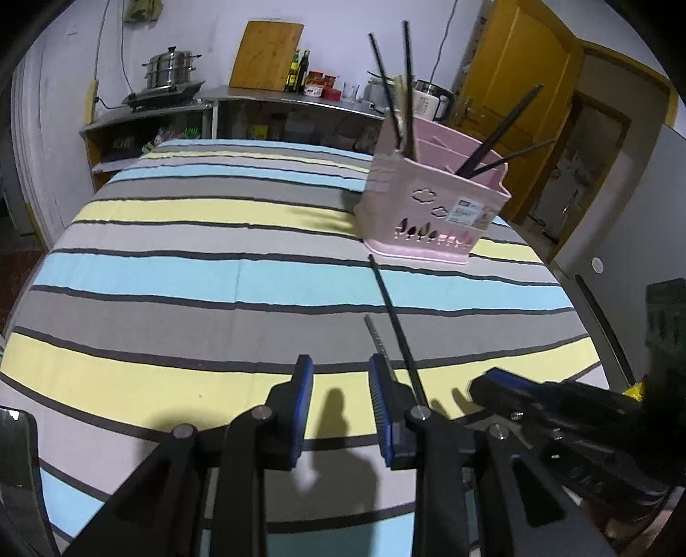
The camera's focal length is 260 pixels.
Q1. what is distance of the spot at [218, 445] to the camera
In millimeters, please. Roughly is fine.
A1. 67 mm

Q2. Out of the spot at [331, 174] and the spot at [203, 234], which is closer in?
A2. The spot at [203, 234]

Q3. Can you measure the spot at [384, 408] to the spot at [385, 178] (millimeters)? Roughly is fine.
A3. 221 mm

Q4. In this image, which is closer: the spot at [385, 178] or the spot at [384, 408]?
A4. The spot at [384, 408]

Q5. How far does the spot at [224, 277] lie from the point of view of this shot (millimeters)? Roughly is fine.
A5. 202 mm

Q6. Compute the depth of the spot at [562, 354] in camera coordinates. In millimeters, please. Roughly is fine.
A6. 237 mm

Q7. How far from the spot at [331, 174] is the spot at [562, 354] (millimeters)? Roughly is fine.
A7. 420 mm

